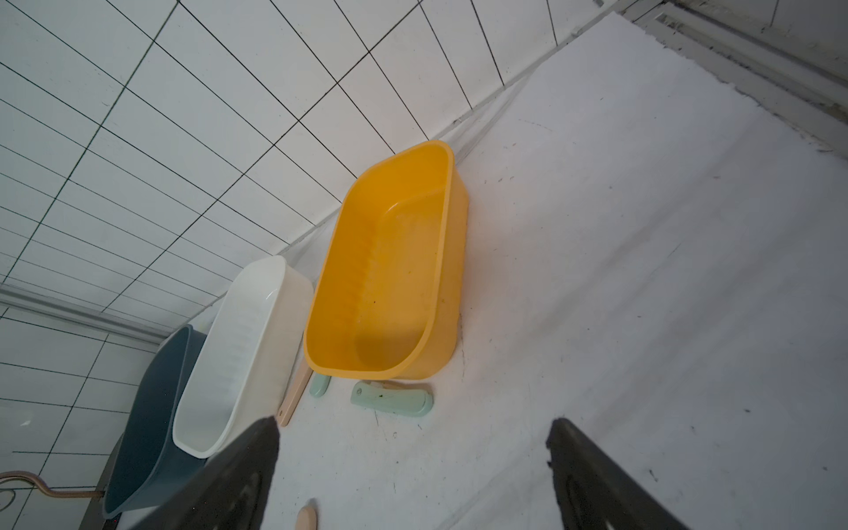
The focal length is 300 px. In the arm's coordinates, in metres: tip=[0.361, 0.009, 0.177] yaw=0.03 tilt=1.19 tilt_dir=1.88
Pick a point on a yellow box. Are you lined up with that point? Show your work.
Yellow box: at (384, 315)
Going straight down, the gripper lands at: (546, 471)
Offset right in the image ≈ -0.143 m
Offset up in the image ≈ 0.145 m
Image right, in the arm's axes = (cos(yaw), sin(yaw)) = (cos(0.03), sin(0.03)) = (1.000, 0.030)
Image up, in the arm's axes = (-sin(yaw), cos(yaw)) = (-0.030, 1.000)
Move = offset right × image right + offset up × image up = -0.143 × (1.000, 0.030) + 0.145 × (-0.030, 1.000) = (-0.147, 0.141) m
New position = tip + move = (0.361, 0.009) + (-0.147, 0.141) = (0.214, 0.150) m
Length of the move = √((-0.147)² + 0.141²) = 0.204 m
Lined up (within 0.02 m)? 0.204 ≥ 0.02, so no
